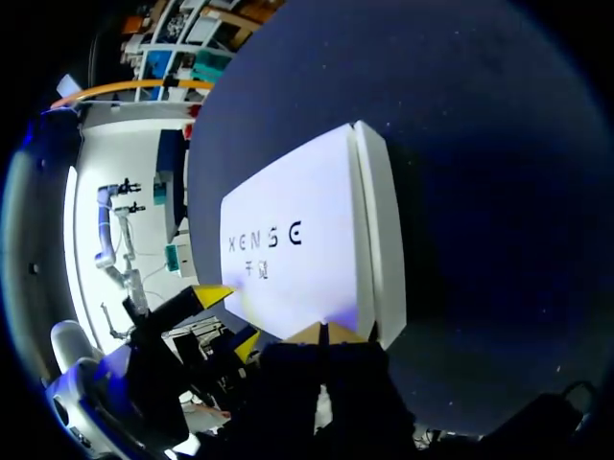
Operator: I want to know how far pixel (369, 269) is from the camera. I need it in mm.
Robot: 103 mm
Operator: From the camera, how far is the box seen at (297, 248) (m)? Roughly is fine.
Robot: 0.12 m
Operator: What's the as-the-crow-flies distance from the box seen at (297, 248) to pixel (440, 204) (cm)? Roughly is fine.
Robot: 10 cm
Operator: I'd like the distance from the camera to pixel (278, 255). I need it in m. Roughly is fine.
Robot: 0.14 m
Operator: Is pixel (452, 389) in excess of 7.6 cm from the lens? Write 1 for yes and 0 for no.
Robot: 1
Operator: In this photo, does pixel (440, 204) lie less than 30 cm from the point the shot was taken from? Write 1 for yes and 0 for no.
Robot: 1
